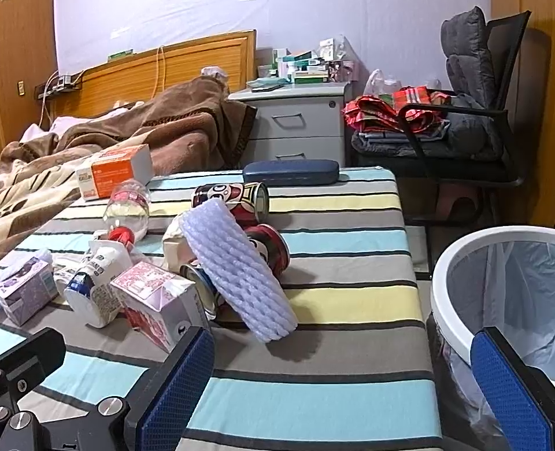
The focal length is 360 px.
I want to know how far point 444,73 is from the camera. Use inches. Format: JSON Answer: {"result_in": 51.6}
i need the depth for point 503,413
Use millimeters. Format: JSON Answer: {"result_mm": 72}
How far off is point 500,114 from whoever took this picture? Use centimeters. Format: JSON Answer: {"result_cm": 73.2}
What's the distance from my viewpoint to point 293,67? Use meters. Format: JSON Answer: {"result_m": 1.271}
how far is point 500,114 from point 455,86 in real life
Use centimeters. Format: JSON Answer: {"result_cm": 33.6}
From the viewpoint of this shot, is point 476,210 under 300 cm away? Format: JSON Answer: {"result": true}
